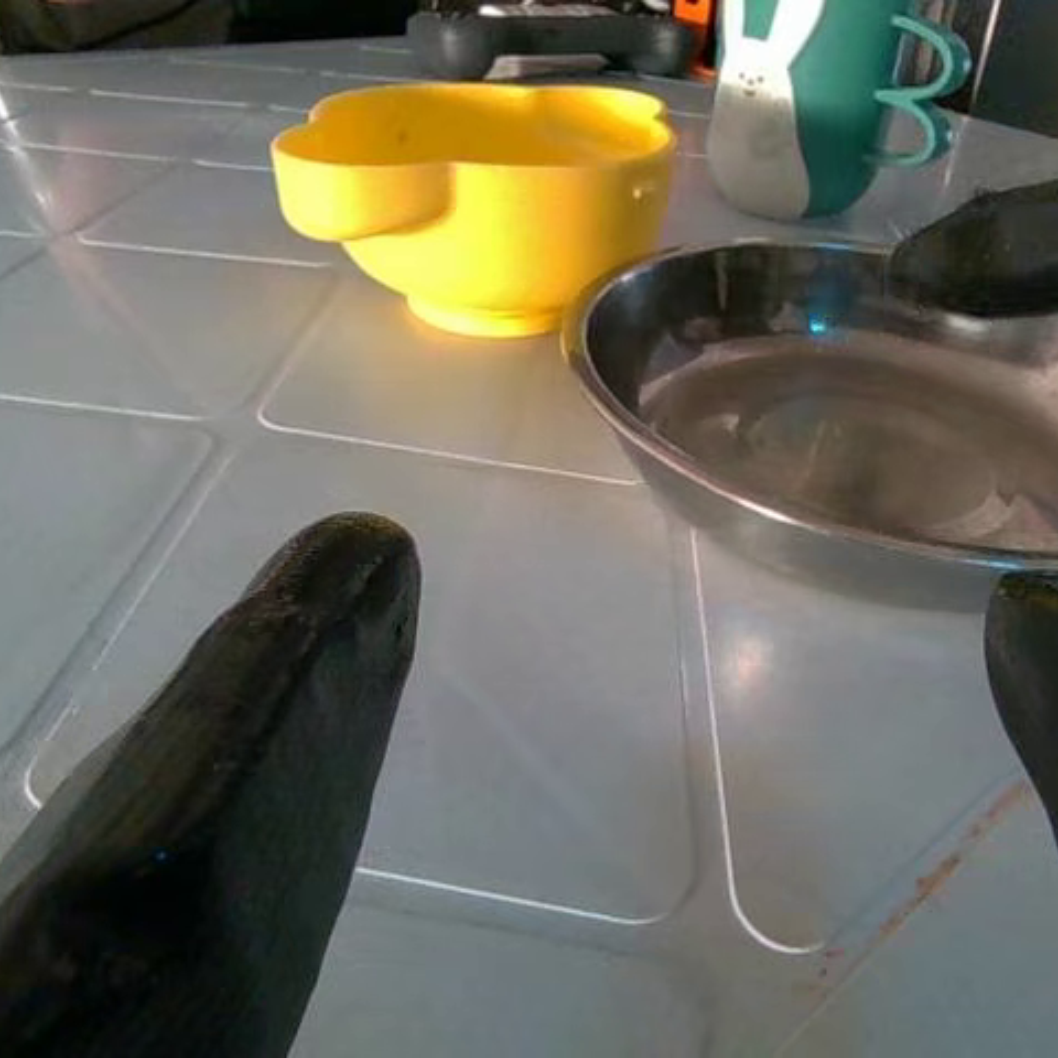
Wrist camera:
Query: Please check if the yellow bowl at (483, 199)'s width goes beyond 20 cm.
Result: no
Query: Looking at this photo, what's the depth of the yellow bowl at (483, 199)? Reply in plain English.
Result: Relative to the camera, the yellow bowl at (483, 199) sits at a depth of 228 mm.
